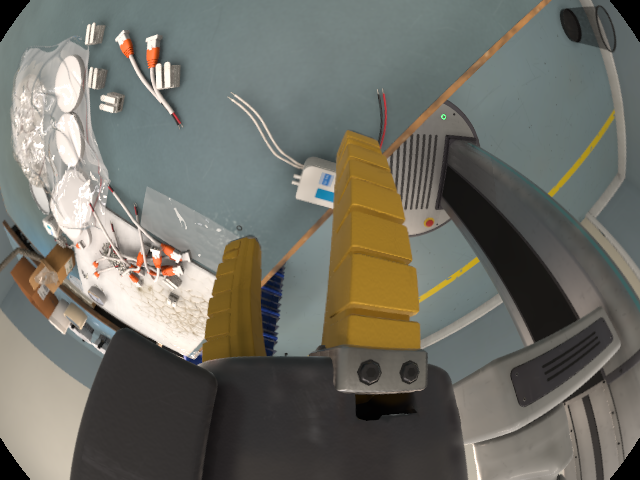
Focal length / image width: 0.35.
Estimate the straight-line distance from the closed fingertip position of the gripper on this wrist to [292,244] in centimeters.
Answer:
10.5

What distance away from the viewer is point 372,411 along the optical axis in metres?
0.045

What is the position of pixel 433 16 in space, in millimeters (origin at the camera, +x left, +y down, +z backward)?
(-87, -172, -97)

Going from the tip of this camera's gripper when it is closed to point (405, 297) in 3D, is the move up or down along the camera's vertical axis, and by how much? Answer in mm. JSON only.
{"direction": "down", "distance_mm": 17}

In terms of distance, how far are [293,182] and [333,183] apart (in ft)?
0.102

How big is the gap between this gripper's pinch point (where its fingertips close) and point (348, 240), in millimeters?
88

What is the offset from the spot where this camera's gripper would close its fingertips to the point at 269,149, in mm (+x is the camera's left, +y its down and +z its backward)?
(44, -71, -35)

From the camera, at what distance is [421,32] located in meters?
0.108

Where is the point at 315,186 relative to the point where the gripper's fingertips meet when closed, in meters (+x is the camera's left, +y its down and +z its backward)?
(0.005, -0.037, -0.031)

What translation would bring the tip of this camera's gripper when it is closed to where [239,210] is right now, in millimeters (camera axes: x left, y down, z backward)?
(82, -24, -73)

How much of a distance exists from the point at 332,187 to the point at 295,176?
30 mm

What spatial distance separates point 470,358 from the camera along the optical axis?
148.7 centimetres

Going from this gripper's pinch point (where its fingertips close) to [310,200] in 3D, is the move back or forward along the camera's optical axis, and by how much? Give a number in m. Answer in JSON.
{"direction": "forward", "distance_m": 0.039}

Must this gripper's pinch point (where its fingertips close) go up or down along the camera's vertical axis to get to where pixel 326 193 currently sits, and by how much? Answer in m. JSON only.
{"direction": "up", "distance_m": 0.032}

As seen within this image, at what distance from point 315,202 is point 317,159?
0.117 feet

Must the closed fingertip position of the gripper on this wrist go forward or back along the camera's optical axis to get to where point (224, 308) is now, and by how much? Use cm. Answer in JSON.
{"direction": "back", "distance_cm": 4.3}

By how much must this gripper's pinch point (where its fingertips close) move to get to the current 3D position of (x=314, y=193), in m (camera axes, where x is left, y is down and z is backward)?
(0.006, -0.032, -0.035)

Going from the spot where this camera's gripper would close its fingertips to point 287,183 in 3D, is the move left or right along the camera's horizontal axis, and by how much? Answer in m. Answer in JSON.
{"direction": "left", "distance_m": 0.031}

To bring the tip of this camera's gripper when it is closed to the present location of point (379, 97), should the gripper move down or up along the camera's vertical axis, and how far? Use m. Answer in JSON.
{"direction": "up", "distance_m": 0.104}

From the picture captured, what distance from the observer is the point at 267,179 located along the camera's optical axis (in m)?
0.194
